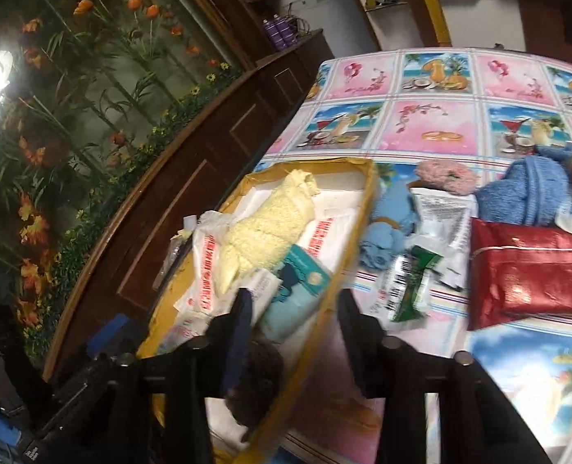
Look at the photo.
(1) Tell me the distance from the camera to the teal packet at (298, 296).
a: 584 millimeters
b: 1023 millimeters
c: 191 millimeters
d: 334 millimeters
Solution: c
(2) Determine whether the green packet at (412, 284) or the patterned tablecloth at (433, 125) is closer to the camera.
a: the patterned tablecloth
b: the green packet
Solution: b
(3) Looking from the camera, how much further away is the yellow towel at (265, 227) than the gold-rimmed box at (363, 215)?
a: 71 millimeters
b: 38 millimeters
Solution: b
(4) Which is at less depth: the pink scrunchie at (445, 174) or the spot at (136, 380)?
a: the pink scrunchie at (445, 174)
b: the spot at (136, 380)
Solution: b
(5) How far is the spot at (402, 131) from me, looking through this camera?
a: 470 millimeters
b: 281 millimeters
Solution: b
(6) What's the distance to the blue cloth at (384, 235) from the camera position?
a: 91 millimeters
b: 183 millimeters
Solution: b
